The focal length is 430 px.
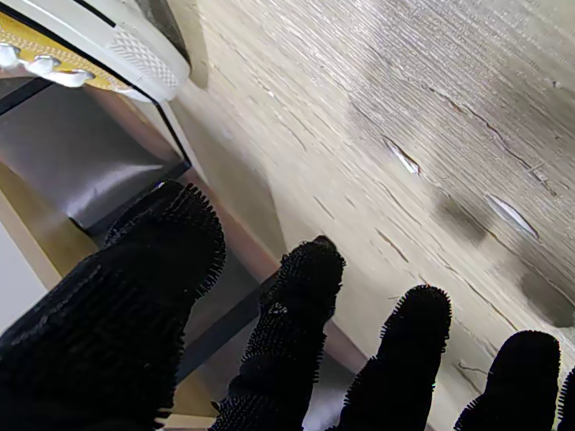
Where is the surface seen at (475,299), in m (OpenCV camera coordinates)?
(0.078, 0.035, 0.171)

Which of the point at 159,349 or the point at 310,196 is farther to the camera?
the point at 310,196

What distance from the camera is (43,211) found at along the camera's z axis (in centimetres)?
43.1

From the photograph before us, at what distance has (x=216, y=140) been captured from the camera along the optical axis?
0.366 metres

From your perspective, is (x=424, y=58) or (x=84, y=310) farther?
(x=424, y=58)

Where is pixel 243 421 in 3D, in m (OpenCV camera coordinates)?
(-0.011, 0.051, 0.106)

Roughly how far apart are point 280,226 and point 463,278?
0.227 m

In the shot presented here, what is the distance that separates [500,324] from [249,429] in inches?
4.53

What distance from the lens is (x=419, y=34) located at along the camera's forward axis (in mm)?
107

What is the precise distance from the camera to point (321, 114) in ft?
0.591

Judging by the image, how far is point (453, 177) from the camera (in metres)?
0.132

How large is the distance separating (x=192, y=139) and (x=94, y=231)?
8.05 inches

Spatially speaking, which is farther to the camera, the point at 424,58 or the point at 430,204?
the point at 430,204

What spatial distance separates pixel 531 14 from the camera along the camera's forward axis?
79 mm

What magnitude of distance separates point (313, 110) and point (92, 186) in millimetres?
471

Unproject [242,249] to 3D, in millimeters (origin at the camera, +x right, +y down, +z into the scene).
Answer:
(-55, 43, 545)

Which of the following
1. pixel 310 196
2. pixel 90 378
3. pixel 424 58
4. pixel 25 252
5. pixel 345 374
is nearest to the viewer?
pixel 90 378

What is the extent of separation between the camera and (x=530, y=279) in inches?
5.18

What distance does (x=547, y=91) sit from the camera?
0.086 meters

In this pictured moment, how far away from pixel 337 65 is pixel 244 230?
414 mm

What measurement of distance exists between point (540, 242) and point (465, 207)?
0.026m

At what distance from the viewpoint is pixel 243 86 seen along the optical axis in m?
0.233

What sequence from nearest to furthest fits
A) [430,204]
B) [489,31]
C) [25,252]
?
[489,31], [430,204], [25,252]
